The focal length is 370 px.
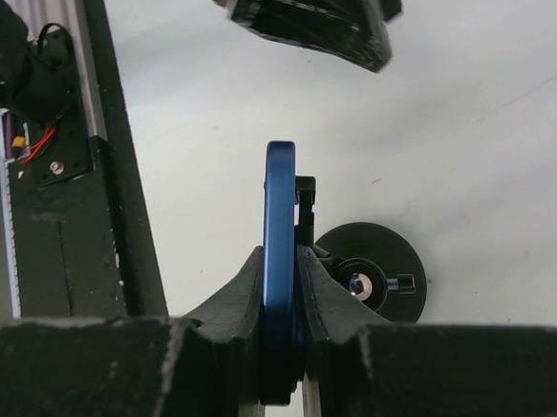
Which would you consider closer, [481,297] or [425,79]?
[481,297]

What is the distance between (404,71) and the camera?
0.380m

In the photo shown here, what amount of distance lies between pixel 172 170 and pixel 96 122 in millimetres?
117

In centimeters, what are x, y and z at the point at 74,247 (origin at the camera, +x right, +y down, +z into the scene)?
(-21.9, 4.2, 40.0)

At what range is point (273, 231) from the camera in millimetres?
99

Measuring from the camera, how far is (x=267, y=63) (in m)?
0.412

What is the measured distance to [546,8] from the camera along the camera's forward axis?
1.205 ft

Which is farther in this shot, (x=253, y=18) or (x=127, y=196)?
(x=127, y=196)

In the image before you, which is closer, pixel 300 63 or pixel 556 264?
pixel 556 264

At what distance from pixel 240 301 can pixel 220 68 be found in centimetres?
38.3

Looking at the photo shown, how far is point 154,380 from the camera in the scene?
33 mm

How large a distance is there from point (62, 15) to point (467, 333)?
59.5 centimetres

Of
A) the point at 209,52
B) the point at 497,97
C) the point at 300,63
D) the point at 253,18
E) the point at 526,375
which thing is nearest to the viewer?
the point at 526,375

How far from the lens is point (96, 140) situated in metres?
0.425

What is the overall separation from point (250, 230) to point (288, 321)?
27.9 cm

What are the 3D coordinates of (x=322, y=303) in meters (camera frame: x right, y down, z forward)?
(0.010, 0.022, 0.087)

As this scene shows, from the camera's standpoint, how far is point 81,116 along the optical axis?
0.431 metres

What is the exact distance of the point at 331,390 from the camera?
0.057m

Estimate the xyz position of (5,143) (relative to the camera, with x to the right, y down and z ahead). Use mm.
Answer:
(-327, -78, 447)

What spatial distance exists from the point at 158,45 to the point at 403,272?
0.379 meters

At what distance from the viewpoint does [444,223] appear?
33.8 cm

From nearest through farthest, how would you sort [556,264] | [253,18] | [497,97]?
[253,18]
[556,264]
[497,97]

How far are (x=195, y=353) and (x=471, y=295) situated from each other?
0.334m
